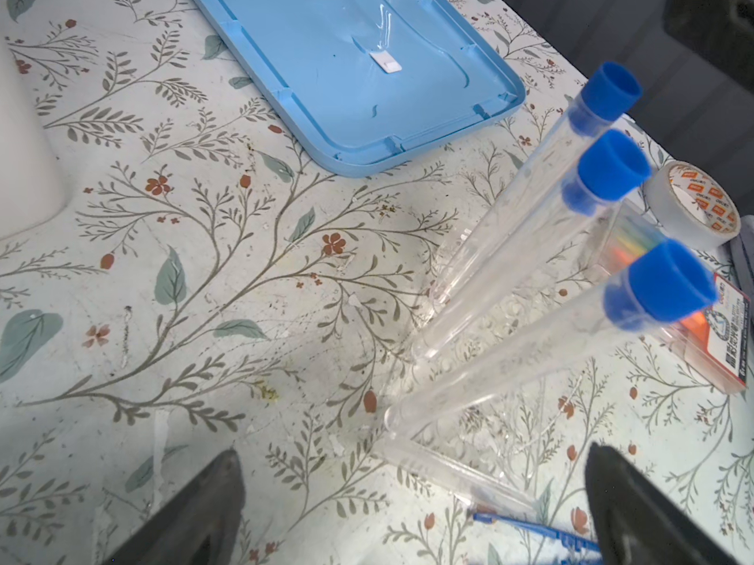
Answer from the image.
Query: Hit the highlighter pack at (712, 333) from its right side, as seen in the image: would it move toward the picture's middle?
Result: Yes
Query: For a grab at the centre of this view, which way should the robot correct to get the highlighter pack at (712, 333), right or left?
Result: Right
